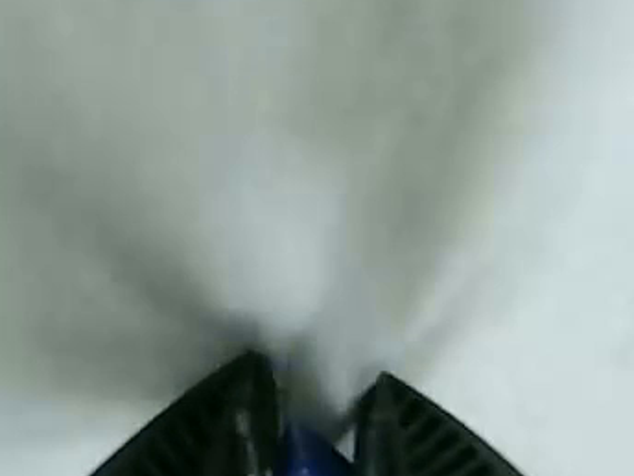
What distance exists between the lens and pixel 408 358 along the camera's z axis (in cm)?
14.3

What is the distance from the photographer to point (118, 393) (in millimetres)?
132

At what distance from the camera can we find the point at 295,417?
0.145 meters

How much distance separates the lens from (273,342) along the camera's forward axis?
134 millimetres

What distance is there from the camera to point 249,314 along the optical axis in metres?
0.130

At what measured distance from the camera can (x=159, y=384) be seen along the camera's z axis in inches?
5.24

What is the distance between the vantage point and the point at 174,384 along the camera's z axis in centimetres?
13.4
